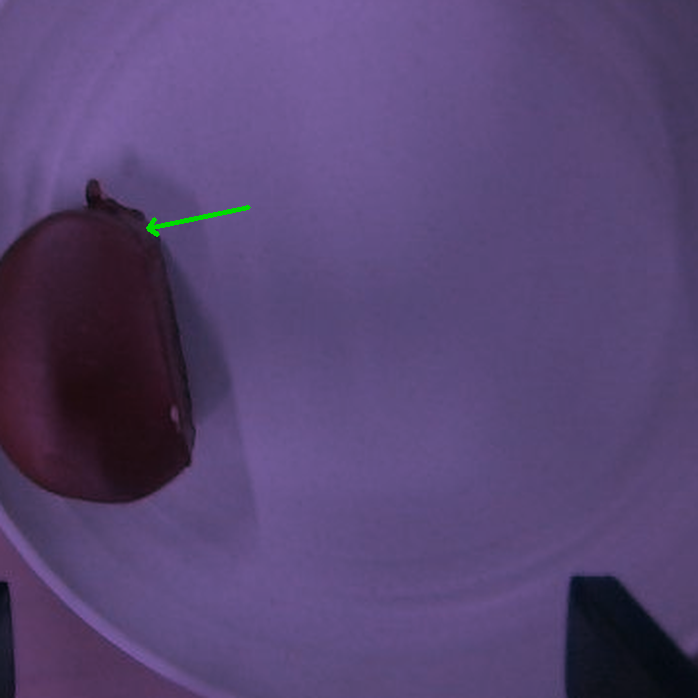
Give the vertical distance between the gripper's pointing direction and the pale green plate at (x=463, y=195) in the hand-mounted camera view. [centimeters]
7.1 up
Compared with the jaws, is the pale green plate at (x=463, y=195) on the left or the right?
right
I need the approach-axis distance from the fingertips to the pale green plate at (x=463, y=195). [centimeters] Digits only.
4.7
